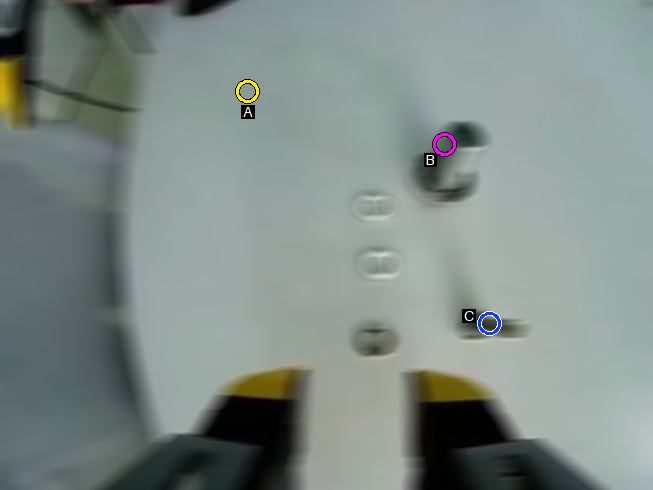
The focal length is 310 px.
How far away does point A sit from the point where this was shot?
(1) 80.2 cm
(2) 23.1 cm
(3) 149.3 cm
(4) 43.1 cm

2

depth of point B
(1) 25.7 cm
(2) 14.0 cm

2

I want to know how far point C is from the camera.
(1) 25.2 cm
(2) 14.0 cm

2

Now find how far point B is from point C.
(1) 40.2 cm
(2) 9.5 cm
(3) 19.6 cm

2

